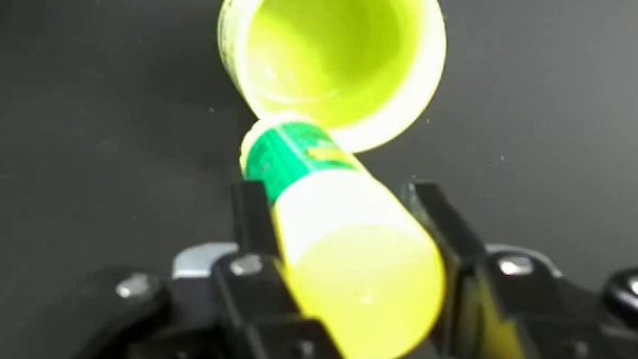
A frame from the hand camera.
(1) Can you estimate how far point (266, 213) is from the glue stick at (366, 271)? [millimetres] Answer in JSON.
Solution: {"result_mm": 22}
(2) For this image, determine the depth of the cup at (371, 17). [millimetres] Answer in JSON.
Solution: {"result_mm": 395}
(3) Can you tell me whether point (403, 136) or the glue stick at (366, 271) is closer to the camera? Answer in JSON.
Solution: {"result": "glue stick at (366, 271)"}
(4) what's the real distance the cup at (371, 17) to point (273, 184)
[millimetres] Answer in JSON.
Solution: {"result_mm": 237}
